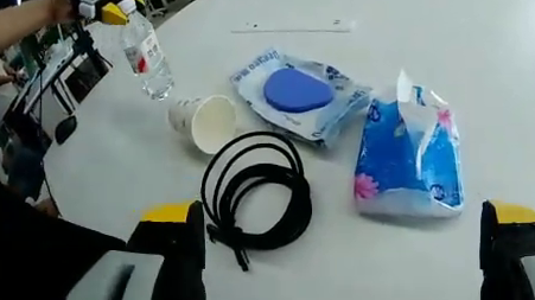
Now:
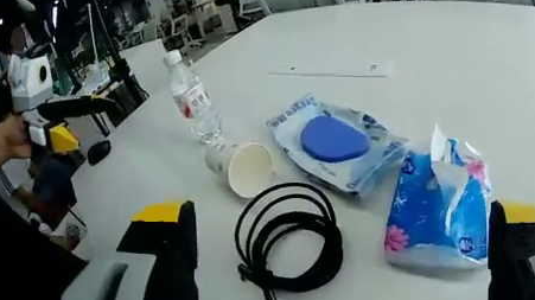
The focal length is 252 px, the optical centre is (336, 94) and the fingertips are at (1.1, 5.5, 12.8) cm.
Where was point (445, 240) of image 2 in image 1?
[416, 183]
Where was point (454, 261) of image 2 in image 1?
[428, 207]
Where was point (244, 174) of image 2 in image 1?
[208, 130]
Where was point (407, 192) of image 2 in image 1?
[374, 140]
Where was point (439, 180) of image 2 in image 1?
[406, 125]
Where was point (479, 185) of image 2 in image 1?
[447, 133]
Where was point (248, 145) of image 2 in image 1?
[211, 98]
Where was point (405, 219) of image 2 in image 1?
[373, 167]
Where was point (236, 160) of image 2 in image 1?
[198, 115]
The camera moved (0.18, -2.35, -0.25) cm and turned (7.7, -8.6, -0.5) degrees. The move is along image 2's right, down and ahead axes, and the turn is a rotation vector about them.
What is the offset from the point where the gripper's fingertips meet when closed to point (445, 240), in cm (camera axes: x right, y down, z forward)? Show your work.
In image 1: (416, 183)
Lens distortion: too large to triangulate
Depth: about 18.4 cm
Right of the camera: about 9.8 cm
Down from the camera: about 13.1 cm
From the fingertips = (right, down, depth) - fingertips = (9.8, 13.1, 18.4) - (1.1, 5.5, 12.8) = (8.7, 7.6, 5.6) cm
Between the fingers? no
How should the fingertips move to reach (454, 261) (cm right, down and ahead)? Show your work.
In image 1: (428, 207)
Lens distortion: too large to triangulate
Depth: about 17.9 cm
Right of the camera: about 11.1 cm
Down from the camera: about 15.7 cm
From the fingertips = (right, down, depth) - fingertips = (11.1, 15.7, 17.9) - (1.1, 5.5, 12.8) = (10.0, 10.2, 5.1) cm
Between the fingers? no
